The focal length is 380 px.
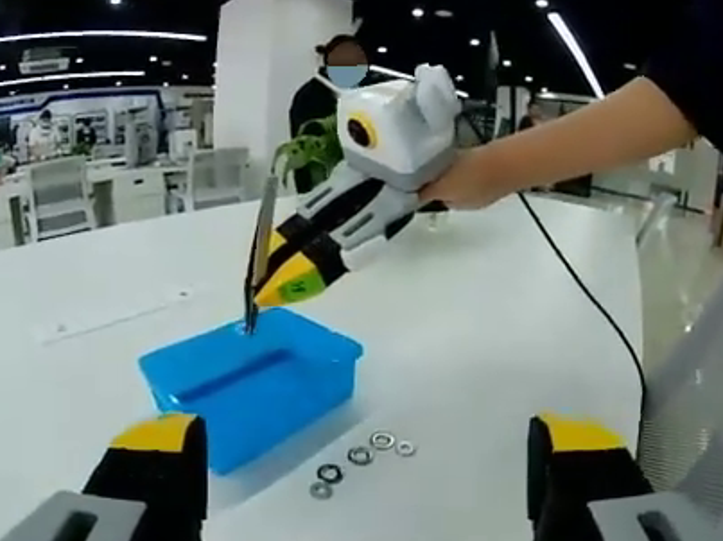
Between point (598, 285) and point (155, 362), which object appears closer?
point (155, 362)

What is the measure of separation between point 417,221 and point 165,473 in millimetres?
999

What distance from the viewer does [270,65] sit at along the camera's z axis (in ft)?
9.403

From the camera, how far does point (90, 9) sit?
2737mm

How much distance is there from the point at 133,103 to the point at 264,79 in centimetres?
338.1

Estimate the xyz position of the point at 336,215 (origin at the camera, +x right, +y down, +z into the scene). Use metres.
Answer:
(-0.019, -0.041, 0.283)

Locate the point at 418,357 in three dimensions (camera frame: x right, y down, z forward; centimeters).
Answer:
(6.3, 9.6, 40.5)

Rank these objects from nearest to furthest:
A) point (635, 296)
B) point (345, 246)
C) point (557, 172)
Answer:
point (345, 246), point (557, 172), point (635, 296)

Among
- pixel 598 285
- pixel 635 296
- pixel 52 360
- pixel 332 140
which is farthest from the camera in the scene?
pixel 332 140

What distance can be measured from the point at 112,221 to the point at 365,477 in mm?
2730

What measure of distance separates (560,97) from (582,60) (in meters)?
0.855

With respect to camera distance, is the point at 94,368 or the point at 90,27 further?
the point at 90,27

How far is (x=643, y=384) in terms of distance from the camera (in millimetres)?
328

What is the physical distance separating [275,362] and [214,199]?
2.462m

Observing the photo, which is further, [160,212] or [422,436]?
[160,212]

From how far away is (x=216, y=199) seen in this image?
101.07 inches

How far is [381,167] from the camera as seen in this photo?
257 mm

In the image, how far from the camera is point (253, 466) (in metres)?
0.248

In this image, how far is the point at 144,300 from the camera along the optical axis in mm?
494

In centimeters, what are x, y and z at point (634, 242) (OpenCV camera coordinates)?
(84.5, -7.4, 95.1)

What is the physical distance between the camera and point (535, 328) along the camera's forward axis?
1.530 feet

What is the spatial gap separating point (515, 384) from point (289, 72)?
3.380 meters

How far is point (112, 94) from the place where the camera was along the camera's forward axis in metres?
4.419
